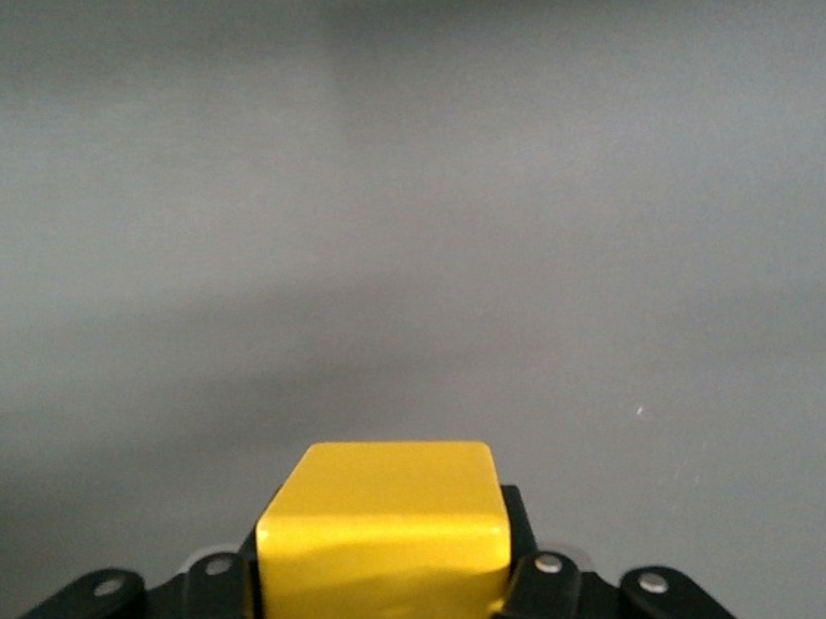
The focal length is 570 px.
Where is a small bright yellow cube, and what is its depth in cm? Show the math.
Location: (385, 536)
Opposite edges: (258, 556), (509, 556)
Size in the image = 509 - 258 = 251 px
Real size ≈ 4.8 cm
Distance = focal length × real size / size in the image = 570 × 4.8 / 251 = 10.9 cm
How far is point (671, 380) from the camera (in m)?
0.456
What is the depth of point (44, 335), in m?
0.442
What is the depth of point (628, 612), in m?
0.106
